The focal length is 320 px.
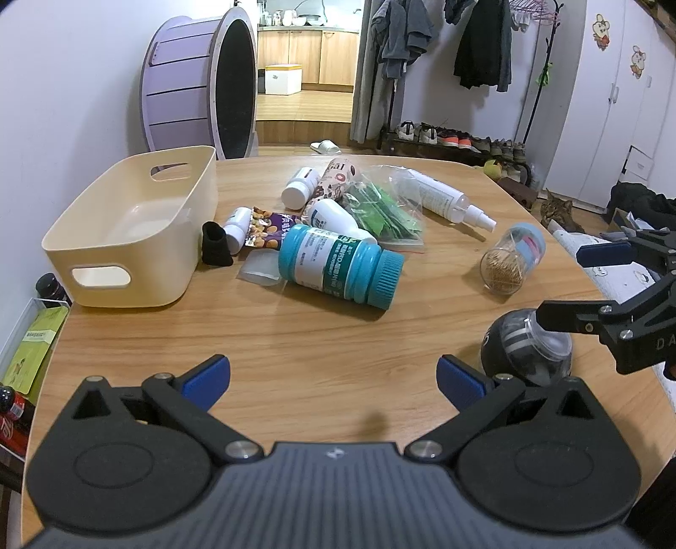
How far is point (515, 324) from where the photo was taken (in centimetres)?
17.8

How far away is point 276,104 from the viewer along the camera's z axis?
2.347m

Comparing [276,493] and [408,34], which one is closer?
[276,493]

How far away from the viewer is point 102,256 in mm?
179

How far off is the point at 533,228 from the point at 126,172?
1.538 feet

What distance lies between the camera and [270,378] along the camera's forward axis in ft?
0.640

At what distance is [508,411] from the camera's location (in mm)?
71

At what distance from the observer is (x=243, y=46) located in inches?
46.95

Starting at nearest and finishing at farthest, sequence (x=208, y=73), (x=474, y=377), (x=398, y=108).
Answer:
(x=474, y=377), (x=208, y=73), (x=398, y=108)

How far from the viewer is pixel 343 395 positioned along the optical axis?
0.190 metres

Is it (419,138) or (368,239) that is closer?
(368,239)

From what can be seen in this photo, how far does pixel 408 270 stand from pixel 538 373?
6.13 inches

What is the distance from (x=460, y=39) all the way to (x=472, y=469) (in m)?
2.274

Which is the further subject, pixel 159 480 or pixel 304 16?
pixel 304 16

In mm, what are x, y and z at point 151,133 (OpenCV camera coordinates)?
(-661, -538, 898)

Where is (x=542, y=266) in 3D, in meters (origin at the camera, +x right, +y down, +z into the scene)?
(0.243, -0.019, 0.312)

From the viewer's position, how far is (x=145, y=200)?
34.2 centimetres

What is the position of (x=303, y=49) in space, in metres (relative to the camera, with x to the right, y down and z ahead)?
(-0.344, -2.503, 2.689)

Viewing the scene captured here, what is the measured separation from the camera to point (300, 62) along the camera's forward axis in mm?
2786

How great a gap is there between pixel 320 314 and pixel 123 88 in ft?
3.981

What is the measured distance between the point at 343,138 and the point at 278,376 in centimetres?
209.9

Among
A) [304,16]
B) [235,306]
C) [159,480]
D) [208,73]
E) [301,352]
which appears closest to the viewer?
[159,480]

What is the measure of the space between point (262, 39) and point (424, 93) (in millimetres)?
2119
